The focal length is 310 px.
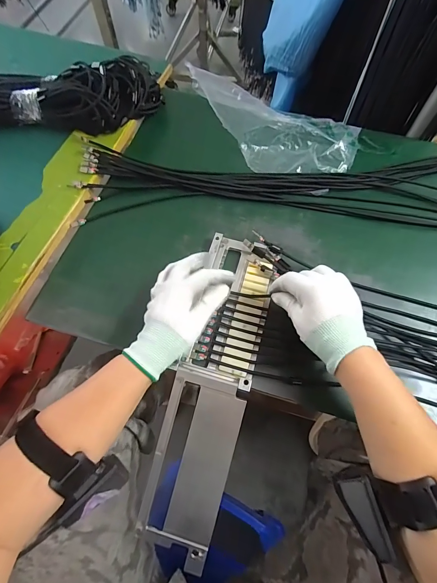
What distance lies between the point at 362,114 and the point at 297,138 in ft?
0.730

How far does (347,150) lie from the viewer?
52.6 cm

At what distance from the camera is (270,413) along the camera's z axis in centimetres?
97.9

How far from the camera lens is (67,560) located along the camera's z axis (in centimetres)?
32.9

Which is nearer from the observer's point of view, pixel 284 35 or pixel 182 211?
pixel 182 211

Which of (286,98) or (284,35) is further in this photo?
(286,98)

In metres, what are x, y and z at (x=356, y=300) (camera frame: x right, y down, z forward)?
(0.155, 0.010, 0.347)

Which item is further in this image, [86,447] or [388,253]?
[388,253]

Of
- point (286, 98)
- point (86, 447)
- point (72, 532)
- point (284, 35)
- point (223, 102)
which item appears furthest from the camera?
point (286, 98)

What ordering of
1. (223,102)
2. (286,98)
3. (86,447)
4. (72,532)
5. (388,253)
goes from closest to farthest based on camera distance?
1. (86,447)
2. (72,532)
3. (388,253)
4. (223,102)
5. (286,98)

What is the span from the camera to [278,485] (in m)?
0.937

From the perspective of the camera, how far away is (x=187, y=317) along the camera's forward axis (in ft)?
1.140

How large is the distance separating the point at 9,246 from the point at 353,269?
486mm

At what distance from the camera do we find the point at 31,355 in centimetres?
71.4

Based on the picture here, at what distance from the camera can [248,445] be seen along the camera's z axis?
38.78 inches

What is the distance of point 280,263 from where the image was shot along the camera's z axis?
0.436 meters

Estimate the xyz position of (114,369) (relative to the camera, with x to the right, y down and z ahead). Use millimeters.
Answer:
(-108, 81, 319)

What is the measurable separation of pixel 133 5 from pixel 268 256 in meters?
1.503

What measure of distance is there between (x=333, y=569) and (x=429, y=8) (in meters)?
0.734

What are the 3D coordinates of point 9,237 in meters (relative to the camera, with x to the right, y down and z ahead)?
(-0.296, -0.077, 0.437)

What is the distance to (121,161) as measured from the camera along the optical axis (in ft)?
1.697

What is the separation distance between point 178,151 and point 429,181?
0.471 m

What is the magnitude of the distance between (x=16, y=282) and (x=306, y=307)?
0.371 meters
